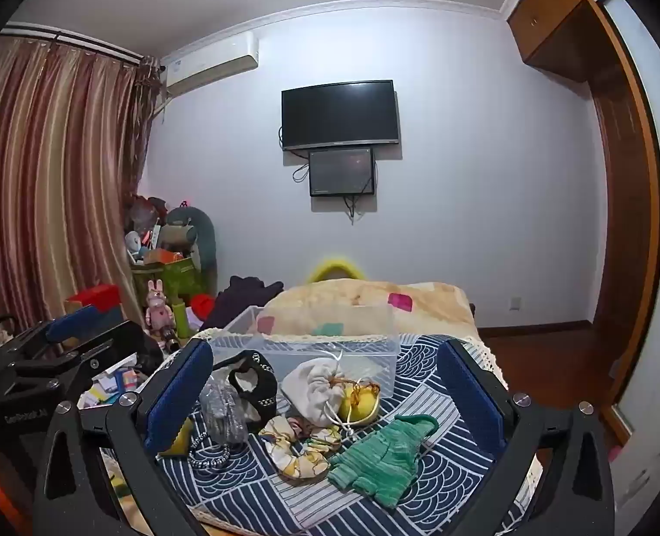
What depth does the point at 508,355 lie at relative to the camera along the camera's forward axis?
4.570ft

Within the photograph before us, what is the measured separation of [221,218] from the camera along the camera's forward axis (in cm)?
180.0

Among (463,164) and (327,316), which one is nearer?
(327,316)

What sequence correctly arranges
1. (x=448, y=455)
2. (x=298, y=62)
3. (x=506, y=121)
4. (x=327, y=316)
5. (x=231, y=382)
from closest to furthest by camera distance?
(x=448, y=455) → (x=231, y=382) → (x=327, y=316) → (x=506, y=121) → (x=298, y=62)

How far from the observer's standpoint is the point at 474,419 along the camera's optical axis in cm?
7.8

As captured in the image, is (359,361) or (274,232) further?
(274,232)

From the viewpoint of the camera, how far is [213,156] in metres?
1.705

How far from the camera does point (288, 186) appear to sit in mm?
1668

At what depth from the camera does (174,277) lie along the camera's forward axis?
1.503 metres

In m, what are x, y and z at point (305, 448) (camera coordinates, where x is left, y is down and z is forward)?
(0.023, 0.175, 0.216)

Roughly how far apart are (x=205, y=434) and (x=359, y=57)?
1.985m

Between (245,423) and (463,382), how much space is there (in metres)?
0.231

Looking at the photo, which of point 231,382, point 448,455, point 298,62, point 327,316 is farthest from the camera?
point 298,62

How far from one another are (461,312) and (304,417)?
74.4cm

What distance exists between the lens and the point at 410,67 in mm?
1332

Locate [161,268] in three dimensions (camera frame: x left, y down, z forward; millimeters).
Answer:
(1051, 2, 1446)

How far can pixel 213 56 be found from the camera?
1397 mm

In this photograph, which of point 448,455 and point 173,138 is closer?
point 448,455

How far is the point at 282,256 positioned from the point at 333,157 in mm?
729

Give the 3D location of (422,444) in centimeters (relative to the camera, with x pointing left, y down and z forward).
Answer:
(-9.7, 18.2, 22.1)

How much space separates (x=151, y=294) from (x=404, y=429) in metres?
1.178

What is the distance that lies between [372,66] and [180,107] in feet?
5.039

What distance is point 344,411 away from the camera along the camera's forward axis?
0.251m
